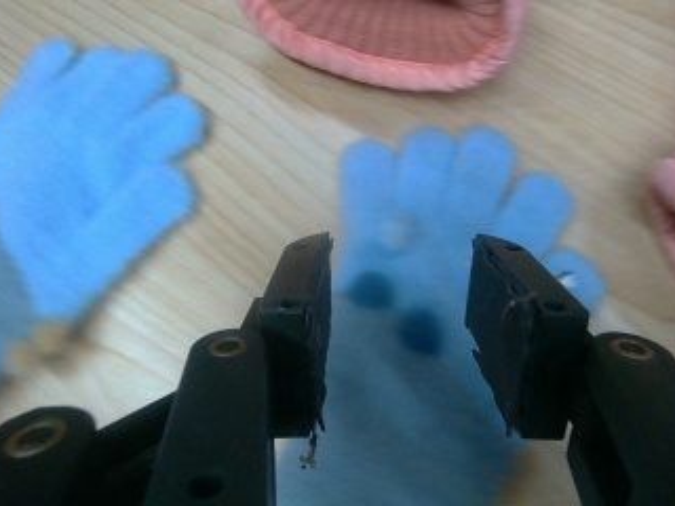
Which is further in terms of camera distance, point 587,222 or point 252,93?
point 252,93

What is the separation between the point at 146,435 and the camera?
6.5 cm

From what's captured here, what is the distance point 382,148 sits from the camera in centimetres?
15.8

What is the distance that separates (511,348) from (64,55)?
18.7cm

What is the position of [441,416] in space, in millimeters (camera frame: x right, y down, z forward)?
(29, 45, 126)

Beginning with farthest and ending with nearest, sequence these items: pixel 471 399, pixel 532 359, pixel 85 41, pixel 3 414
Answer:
pixel 85 41 → pixel 3 414 → pixel 471 399 → pixel 532 359

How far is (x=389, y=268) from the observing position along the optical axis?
0.139m

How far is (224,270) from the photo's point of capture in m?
0.155

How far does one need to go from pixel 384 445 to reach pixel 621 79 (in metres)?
0.152

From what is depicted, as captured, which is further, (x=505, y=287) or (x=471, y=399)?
(x=471, y=399)

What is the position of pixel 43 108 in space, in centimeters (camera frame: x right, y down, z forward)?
(-10.4, -5.1, 16.5)

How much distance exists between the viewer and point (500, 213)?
146 millimetres

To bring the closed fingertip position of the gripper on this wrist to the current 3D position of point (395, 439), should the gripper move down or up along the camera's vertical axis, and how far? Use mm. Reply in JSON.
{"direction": "down", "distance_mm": 45}

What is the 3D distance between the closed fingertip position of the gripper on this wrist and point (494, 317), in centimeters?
3.1

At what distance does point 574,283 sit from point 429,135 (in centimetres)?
6.8

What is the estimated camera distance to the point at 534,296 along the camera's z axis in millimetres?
74

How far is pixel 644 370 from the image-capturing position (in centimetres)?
6.2

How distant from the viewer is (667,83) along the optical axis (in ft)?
0.526

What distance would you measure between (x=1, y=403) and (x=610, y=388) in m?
0.171

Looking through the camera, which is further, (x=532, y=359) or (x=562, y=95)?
(x=562, y=95)

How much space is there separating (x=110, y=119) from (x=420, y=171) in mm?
109

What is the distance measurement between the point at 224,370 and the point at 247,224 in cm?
9.7

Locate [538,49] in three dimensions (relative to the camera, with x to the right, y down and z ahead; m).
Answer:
(0.075, -0.076, 0.168)

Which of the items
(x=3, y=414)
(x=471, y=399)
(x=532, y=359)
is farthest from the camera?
(x=3, y=414)

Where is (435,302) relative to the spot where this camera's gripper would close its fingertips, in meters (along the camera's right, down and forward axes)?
(0.015, 0.008, 0.022)

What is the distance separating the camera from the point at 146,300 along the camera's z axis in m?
0.154

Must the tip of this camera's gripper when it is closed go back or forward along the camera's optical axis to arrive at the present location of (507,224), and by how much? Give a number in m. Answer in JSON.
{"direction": "forward", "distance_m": 0.033}
